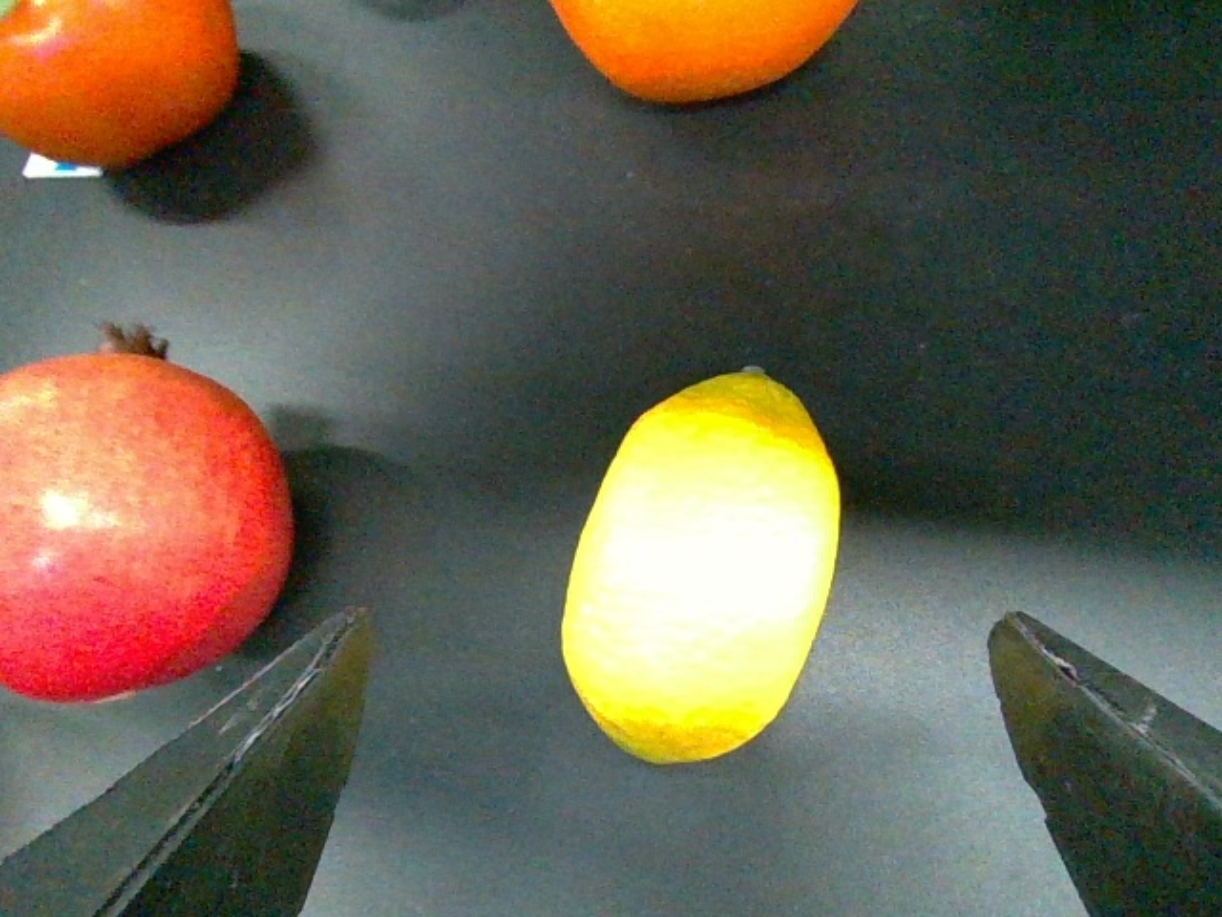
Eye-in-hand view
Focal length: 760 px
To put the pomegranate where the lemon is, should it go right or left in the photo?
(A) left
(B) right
(B)
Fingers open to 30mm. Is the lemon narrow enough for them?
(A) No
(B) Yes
(A)
